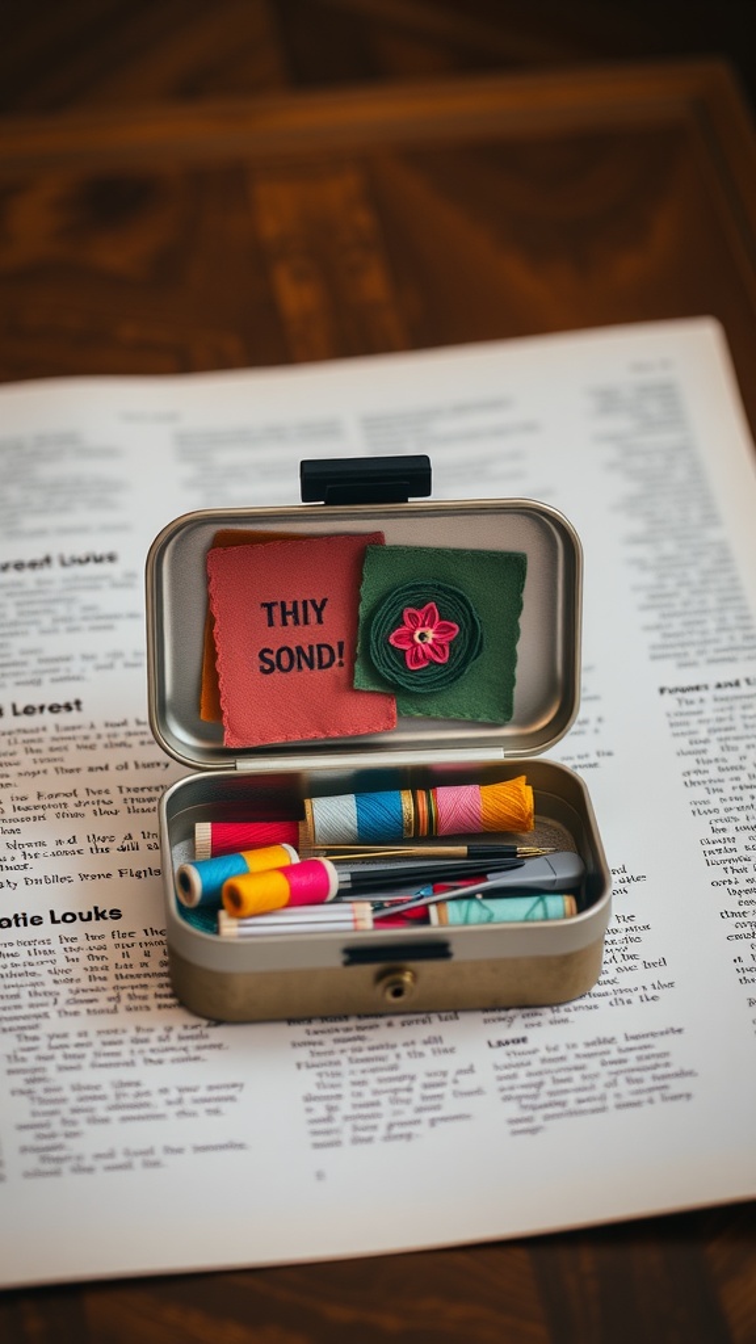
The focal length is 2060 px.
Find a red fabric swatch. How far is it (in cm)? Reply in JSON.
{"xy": [290, 639], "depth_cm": 45.0}
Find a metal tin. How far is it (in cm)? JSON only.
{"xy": [373, 771], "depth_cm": 45.3}
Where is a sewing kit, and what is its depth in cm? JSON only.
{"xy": [373, 751], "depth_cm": 45.7}
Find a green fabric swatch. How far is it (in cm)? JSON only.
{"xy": [488, 608], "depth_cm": 45.0}
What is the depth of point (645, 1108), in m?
0.427
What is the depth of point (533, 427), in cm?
55.2
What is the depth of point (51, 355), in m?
0.558
